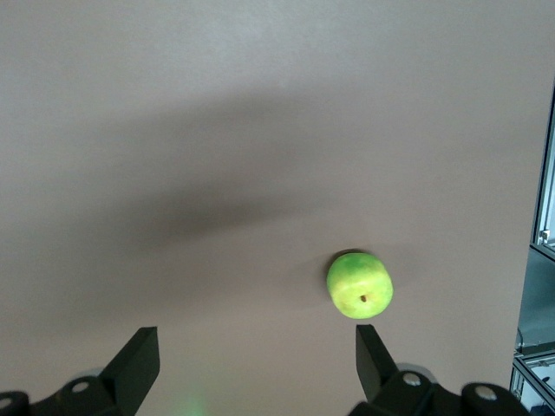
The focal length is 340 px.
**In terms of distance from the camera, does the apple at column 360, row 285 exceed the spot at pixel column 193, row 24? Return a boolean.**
True

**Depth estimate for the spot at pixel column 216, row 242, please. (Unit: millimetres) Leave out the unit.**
436

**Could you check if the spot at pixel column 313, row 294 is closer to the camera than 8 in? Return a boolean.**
False

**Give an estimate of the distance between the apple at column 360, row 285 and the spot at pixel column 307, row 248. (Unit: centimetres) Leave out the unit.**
9

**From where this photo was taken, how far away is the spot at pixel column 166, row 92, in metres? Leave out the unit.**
0.36

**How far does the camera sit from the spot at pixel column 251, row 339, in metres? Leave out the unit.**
0.51

